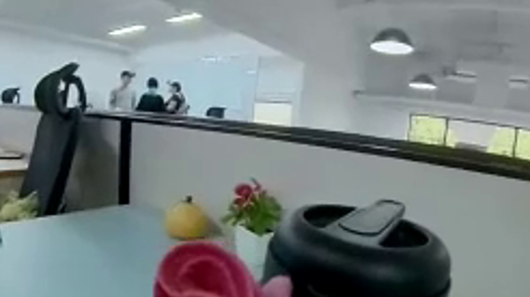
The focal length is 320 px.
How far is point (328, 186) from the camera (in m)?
0.582
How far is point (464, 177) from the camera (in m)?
0.450
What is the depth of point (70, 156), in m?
0.819
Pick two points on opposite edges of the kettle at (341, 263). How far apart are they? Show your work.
True size ≈ 8.4 cm
Opposite edges: (270, 247), (448, 289)
Apparent size = √((448 - 270)² + (289 - 247)²) = 183 px
